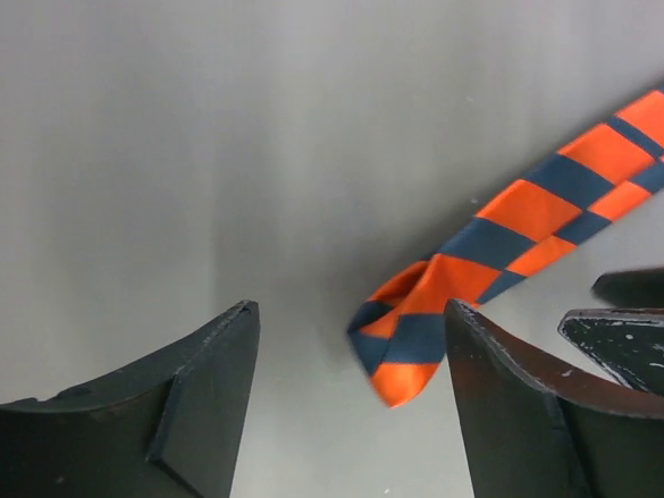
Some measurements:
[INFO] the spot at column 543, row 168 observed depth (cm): 20.0
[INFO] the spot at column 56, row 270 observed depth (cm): 15.4
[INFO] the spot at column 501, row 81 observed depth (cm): 20.2
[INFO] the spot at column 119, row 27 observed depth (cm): 15.3
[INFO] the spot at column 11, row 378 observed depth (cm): 15.2
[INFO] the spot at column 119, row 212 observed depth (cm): 15.8
